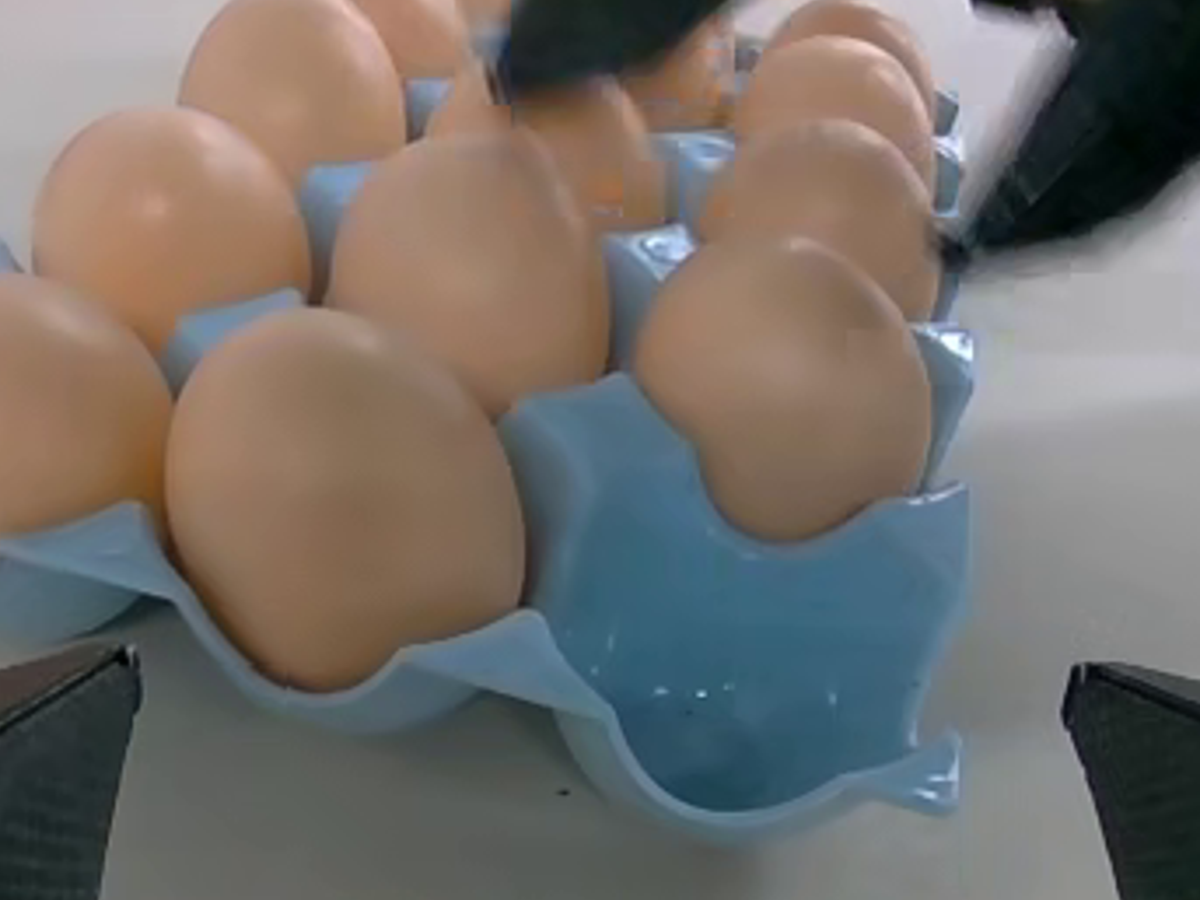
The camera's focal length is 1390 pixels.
Query: how wide the smooth tan-orange oval egg at 778,362 is?
A. 2.8 centimetres B. 5.7 centimetres
Result: A.
Query: Quick one: depth of the smooth tan-orange oval egg at 778,362?
A. 28.1 centimetres B. 52.2 centimetres C. 15.1 centimetres D. 96.8 centimetres
Result: C.
Query: Along the viewing direction, how far away is the big egg at 288,64?
A. 6.5 centimetres B. 19.6 centimetres C. 11.3 centimetres
Result: B.
Query: How far off is the light blue moulded egg carton at 732,681 from whoever took this picture?
A. 7.9 centimetres B. 4.1 centimetres C. 15.2 centimetres
Result: C.
